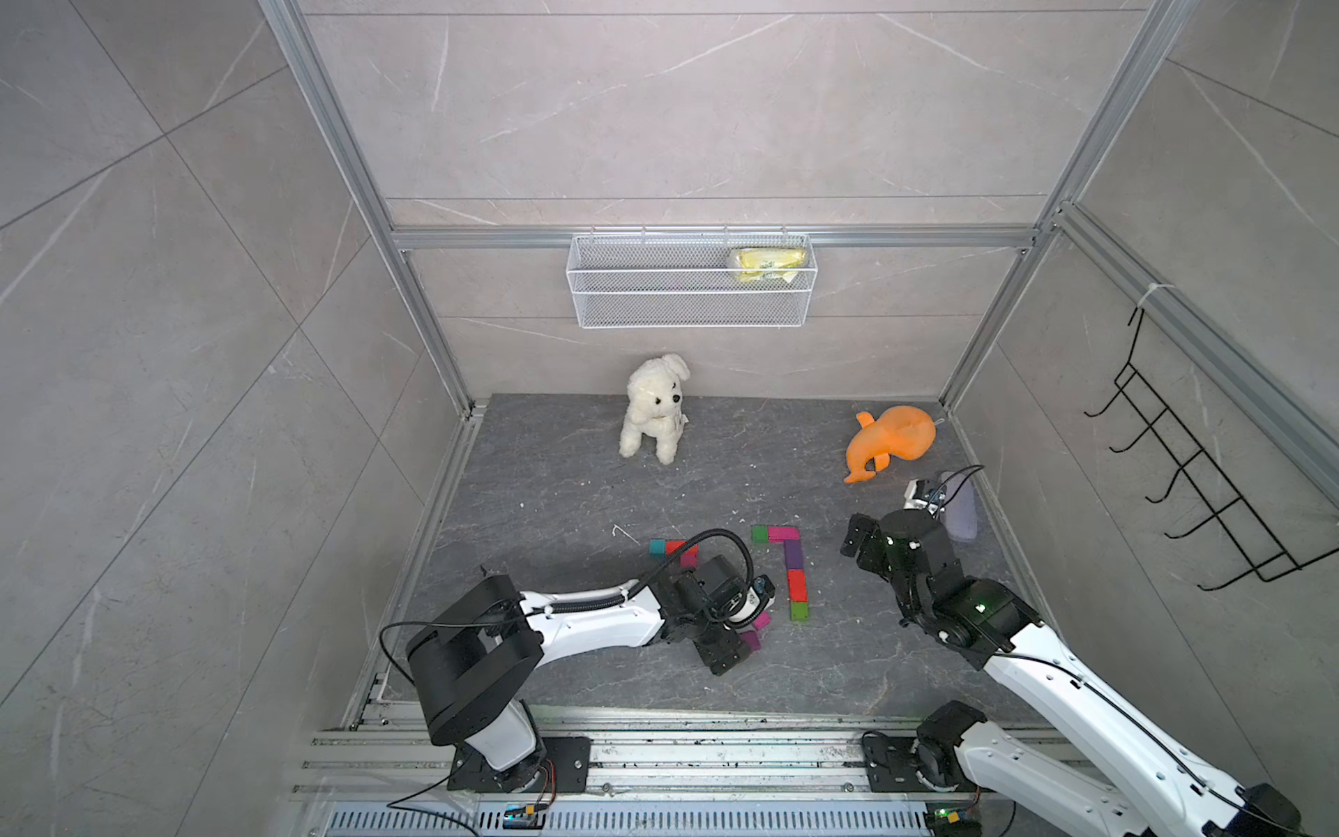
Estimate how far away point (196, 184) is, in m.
0.590
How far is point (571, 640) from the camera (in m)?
0.498
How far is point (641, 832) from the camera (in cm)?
70.3
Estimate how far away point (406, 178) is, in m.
0.874
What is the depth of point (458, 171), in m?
0.867
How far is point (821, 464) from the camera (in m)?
1.115
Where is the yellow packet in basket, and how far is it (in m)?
(756, 264), 0.868 m
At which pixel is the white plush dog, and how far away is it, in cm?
(655, 399), 98.7 cm
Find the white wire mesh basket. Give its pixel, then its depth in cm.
(615, 269), 93.8 cm
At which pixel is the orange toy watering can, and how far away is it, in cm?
(903, 432), 108.2 cm
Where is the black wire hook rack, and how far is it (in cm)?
(1265, 556), 60.1 cm
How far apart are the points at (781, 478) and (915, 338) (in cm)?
43.8
